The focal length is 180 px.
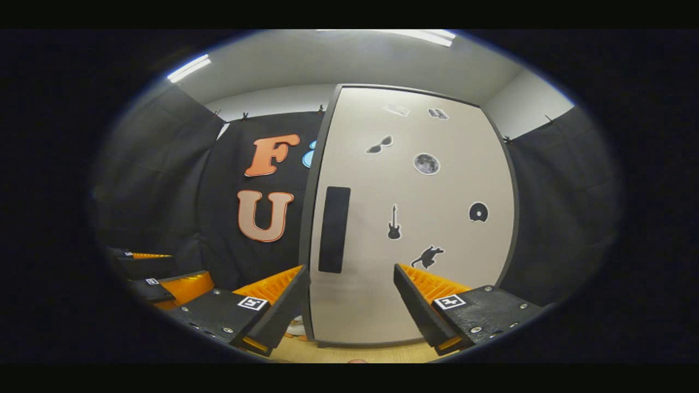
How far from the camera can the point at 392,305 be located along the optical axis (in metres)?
0.219

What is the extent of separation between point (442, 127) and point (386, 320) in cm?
42.9

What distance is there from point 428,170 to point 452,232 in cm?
12.5

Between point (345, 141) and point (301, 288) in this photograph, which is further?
point (345, 141)

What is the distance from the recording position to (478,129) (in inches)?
11.75

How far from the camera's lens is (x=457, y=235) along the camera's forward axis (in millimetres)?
239

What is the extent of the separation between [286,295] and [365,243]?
0.169 meters

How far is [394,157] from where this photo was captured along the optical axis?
28.6cm

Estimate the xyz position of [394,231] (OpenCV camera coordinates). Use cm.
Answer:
(6.5, 5.2, 25.0)

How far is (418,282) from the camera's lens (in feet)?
0.355

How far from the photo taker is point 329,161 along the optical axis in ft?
0.953

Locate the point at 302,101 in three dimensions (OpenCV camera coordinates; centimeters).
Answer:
(-45.6, -106.8, 134.5)

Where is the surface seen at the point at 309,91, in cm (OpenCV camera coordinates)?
(-41.0, -123.8, 137.4)

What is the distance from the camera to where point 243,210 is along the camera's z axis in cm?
66.6

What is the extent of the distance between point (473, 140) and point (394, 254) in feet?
1.048

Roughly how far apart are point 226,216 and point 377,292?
0.746 metres

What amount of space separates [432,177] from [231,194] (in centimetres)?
80.3

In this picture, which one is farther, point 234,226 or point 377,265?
point 234,226

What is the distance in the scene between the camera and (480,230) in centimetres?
23.6

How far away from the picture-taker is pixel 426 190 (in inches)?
10.42

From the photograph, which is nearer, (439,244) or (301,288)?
(301,288)

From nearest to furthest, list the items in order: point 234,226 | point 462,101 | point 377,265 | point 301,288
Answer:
point 301,288
point 377,265
point 462,101
point 234,226

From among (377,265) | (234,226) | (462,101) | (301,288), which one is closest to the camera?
(301,288)
